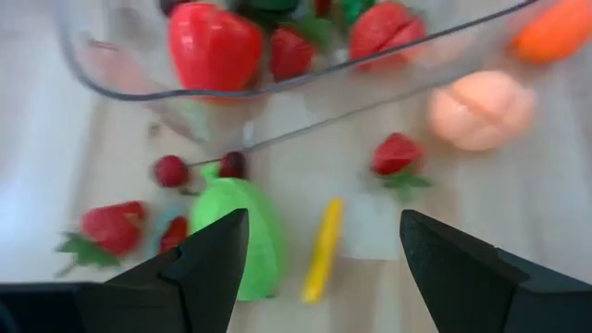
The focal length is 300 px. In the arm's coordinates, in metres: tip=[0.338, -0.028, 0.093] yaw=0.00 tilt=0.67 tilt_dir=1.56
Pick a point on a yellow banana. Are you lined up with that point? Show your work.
Yellow banana: pixel (329, 232)
Spot straight below the gripper: (314, 242)
Gap right in the picture ~ 0.010 m
Gap up in the picture ~ 0.005 m
Picture right, in the arm's axes = (cos(yaw), sin(yaw)) = (cos(0.00), sin(0.00)) = (1.000, 0.000)
Picture up, in the arm's axes = (-sin(yaw), cos(yaw)) = (0.000, 1.000)
Move = gap right * picture right + gap up * picture up = 0.010 * (1.000, 0.000) + 0.005 * (0.000, 1.000) = (0.010, 0.005) m
Target = tip + move = (0.338, -0.028) + (0.010, 0.005) = (0.348, -0.023) m
Distance to move = sqrt(0.010**2 + 0.005**2) = 0.011 m
Lined up (within 0.02 m)? 0.011 < 0.02, so yes
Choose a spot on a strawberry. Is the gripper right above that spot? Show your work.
Strawberry: pixel (292, 51)
Spot straight below the gripper: (314, 242)
Gap right in the picture ~ -0.013 m
Gap up in the picture ~ 0.116 m
Picture right, in the arm's axes = (cos(yaw), sin(yaw)) = (cos(0.00), sin(0.00)) = (1.000, 0.000)
Picture up, in the arm's axes = (-sin(yaw), cos(yaw)) = (0.000, 1.000)
Move = gap right * picture right + gap up * picture up = -0.013 * (1.000, 0.000) + 0.116 * (0.000, 1.000) = (-0.013, 0.116) m
Target = tip + move = (0.338, -0.028) + (-0.013, 0.116) = (0.325, 0.088) m
Distance to move = sqrt((-0.013)**2 + 0.116**2) = 0.117 m
Lined up (within 0.02 m)? 0.117 >= 0.02, so no
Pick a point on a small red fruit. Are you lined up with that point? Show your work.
Small red fruit: pixel (171, 170)
Spot straight below the gripper: (314, 242)
Gap right in the picture ~ -0.089 m
Gap up in the picture ~ 0.042 m
Picture right, in the arm's axes = (cos(yaw), sin(yaw)) = (cos(0.00), sin(0.00)) = (1.000, 0.000)
Picture up, in the arm's axes = (-sin(yaw), cos(yaw)) = (0.000, 1.000)
Move = gap right * picture right + gap up * picture up = -0.089 * (1.000, 0.000) + 0.042 * (0.000, 1.000) = (-0.089, 0.042) m
Target = tip + move = (0.338, -0.028) + (-0.089, 0.042) = (0.249, 0.014) m
Distance to move = sqrt((-0.089)**2 + 0.042**2) = 0.098 m
Lined up (within 0.02 m)? 0.098 >= 0.02, so no
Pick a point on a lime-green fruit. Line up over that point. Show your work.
Lime-green fruit: pixel (231, 193)
Spot straight below the gripper: (314, 242)
Gap right in the picture ~ -0.046 m
Gap up in the picture ~ 0.023 m
Picture right, in the arm's axes = (cos(yaw), sin(yaw)) = (cos(0.00), sin(0.00)) = (1.000, 0.000)
Picture up, in the arm's axes = (-sin(yaw), cos(yaw)) = (0.000, 1.000)
Move = gap right * picture right + gap up * picture up = -0.046 * (1.000, 0.000) + 0.023 * (0.000, 1.000) = (-0.046, 0.023) m
Target = tip + move = (0.338, -0.028) + (-0.046, 0.023) = (0.292, -0.005) m
Distance to move = sqrt((-0.046)**2 + 0.023**2) = 0.051 m
Lined up to begin with (within 0.02 m)? 0.051 >= 0.02, so no
